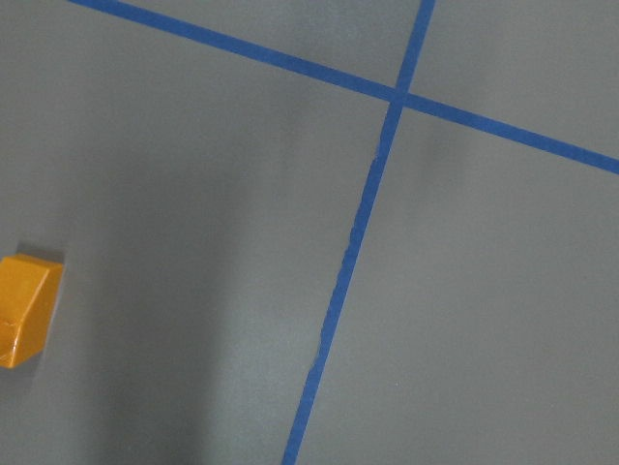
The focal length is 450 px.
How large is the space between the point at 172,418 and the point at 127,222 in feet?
0.476

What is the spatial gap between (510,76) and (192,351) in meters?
0.300

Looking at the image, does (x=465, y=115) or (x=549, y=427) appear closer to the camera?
(x=465, y=115)

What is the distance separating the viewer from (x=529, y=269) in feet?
1.084

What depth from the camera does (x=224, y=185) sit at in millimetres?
314

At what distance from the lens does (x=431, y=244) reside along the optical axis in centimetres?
32.5

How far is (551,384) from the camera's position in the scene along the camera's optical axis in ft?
1.112

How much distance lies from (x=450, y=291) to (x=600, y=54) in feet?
0.659

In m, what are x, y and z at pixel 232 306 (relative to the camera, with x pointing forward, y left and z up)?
(0.321, 0.056, -0.054)

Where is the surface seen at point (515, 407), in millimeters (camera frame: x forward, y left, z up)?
(339, -155, -134)

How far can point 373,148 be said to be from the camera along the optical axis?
317 mm

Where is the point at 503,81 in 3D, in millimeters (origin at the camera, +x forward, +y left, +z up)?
(318, -137, 106)

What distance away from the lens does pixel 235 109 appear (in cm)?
31.0

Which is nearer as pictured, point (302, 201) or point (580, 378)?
point (302, 201)

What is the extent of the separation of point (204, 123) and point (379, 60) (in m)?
0.129

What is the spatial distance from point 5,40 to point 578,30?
0.397 metres

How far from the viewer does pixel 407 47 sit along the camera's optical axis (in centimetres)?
31.2

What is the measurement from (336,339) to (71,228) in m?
0.203

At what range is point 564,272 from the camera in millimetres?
332

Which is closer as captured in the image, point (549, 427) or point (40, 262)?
point (40, 262)

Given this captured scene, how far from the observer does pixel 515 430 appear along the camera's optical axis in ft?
1.117
